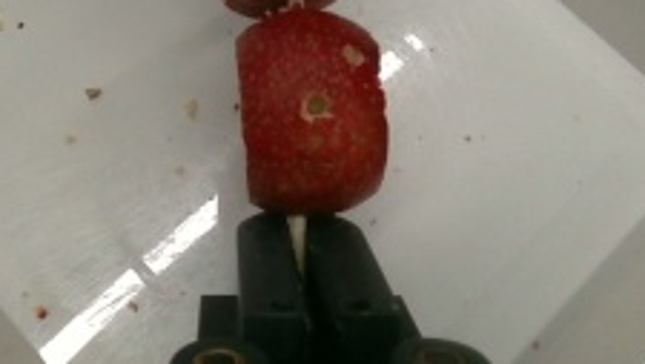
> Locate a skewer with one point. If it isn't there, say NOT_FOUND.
(x=296, y=242)
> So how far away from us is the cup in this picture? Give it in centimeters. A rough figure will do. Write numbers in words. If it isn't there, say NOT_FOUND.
NOT_FOUND
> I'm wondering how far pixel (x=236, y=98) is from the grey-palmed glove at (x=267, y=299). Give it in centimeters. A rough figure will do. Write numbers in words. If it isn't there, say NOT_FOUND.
NOT_FOUND
